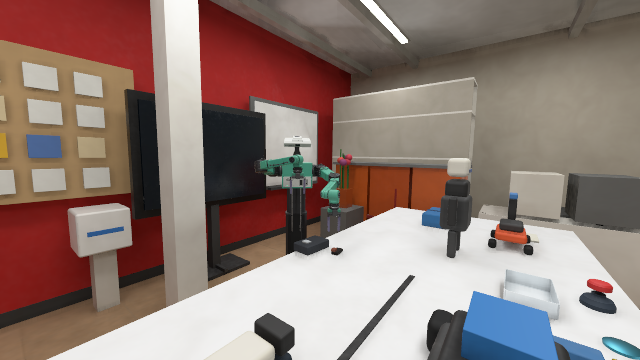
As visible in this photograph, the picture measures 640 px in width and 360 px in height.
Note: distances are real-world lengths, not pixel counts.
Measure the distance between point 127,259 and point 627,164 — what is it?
6339 millimetres

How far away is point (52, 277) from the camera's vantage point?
2.17 meters

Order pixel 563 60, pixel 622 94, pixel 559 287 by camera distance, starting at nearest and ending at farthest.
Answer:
pixel 559 287
pixel 622 94
pixel 563 60

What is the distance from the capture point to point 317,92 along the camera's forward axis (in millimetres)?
4884

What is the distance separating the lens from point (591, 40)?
349.1cm

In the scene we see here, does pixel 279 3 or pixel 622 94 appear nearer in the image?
pixel 279 3

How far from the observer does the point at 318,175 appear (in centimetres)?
206.4

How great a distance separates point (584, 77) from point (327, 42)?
3.83m

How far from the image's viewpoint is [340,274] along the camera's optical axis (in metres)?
1.35

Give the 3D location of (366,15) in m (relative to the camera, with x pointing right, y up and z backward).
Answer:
(0.584, 2.065, -3.111)

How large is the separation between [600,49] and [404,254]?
4.44m

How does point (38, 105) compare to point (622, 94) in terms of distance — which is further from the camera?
point (622, 94)

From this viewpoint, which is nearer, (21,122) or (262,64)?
(21,122)

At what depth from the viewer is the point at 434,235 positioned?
2.04 metres

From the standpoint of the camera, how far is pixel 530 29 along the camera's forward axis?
369.6 centimetres

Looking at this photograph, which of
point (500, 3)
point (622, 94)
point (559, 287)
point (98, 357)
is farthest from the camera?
point (622, 94)

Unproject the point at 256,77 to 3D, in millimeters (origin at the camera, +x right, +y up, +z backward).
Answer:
(-953, 1538, -3718)

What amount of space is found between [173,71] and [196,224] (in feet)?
4.12

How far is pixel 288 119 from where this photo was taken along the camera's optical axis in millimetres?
4086

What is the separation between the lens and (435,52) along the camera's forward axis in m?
4.55

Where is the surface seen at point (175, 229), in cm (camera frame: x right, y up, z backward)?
(-118.0, -40.4, -202.4)

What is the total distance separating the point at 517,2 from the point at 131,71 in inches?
175.69

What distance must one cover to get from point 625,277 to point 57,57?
5374mm
